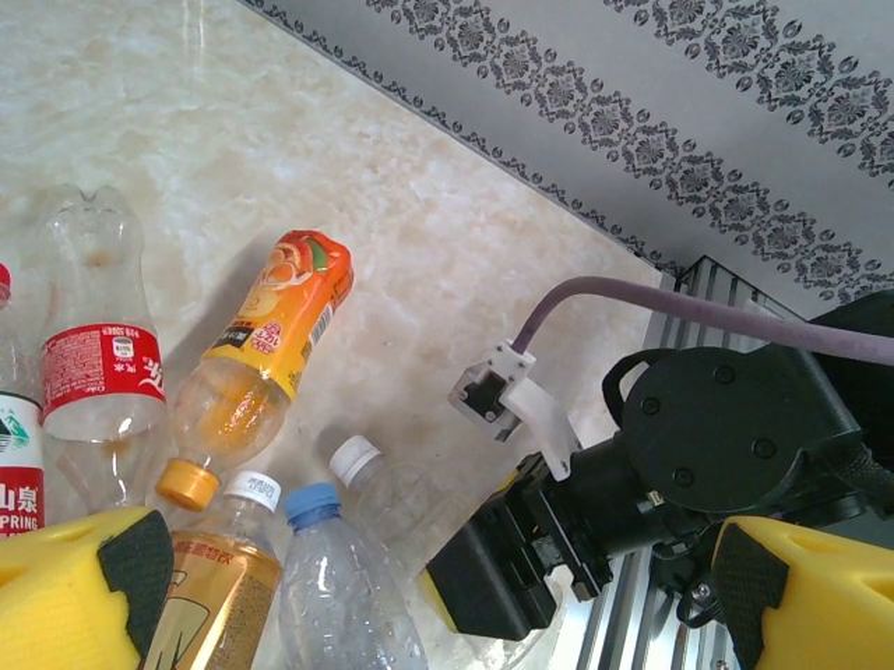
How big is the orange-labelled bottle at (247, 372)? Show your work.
Physical span ≈ 20.0 cm
Opposite edges: (181, 505), (318, 233)
Span in pixels = √((318 - 181)² + (505 - 233)²) = 305 px
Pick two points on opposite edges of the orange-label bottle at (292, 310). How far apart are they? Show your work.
Physical span ≈ 5.6 cm
Opposite edges: (252, 289), (326, 328)
Span in pixels = √((326 - 252)² + (328 - 289)²) = 84 px
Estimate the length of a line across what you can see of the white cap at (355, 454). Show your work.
Physical span ≈ 3.0 cm
Opposite edges: (335, 475), (368, 441)
Span in pixels = √((368 - 335)² + (475 - 441)²) = 47 px
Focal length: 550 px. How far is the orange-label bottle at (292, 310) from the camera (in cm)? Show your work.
Depth = focal length × physical span / span in pixels = 550 × 5.6 / 84 = 36.7 cm
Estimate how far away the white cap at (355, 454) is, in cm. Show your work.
Depth = focal length × physical span / span in pixels = 550 × 3.0 / 47 = 35.1 cm
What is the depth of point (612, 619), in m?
0.388
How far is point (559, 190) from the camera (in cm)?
68.9
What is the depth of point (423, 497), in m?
0.385
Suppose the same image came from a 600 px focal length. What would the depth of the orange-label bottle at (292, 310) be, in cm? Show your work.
Depth = focal length × physical span / span in pixels = 600 × 5.6 / 84 = 40.0 cm
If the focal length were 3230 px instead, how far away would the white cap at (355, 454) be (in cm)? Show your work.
Depth = focal length × physical span / span in pixels = 3230 × 3.0 / 47 = 206.2 cm
